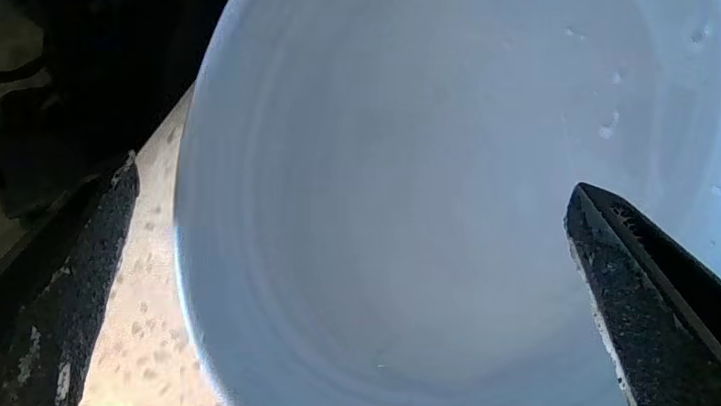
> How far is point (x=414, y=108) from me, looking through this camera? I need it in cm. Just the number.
15.0
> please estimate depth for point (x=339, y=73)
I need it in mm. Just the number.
138
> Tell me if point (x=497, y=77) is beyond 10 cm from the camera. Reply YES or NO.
YES
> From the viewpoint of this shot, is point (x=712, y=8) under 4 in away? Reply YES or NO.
NO
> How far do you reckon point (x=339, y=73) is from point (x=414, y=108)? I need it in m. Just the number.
0.022
